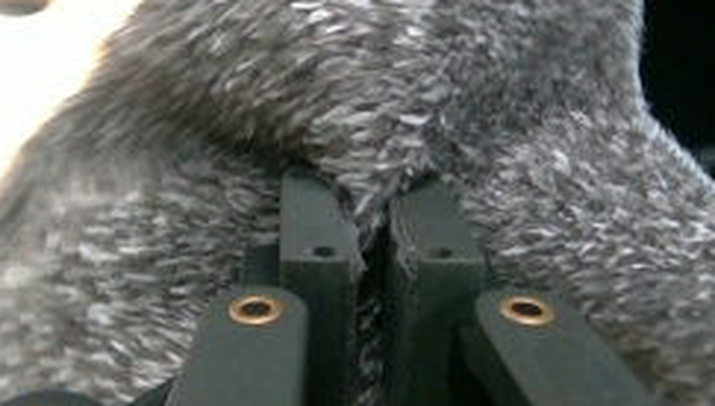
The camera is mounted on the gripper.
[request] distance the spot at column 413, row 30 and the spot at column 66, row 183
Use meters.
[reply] 0.063 m.
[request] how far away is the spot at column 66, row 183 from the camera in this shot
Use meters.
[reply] 0.106 m.
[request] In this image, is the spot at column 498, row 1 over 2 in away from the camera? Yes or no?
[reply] Yes.
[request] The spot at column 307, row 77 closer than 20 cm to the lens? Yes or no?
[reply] Yes.
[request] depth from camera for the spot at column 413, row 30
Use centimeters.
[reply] 10.4 cm.
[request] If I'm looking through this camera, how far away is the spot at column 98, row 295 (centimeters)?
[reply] 10.0 cm.
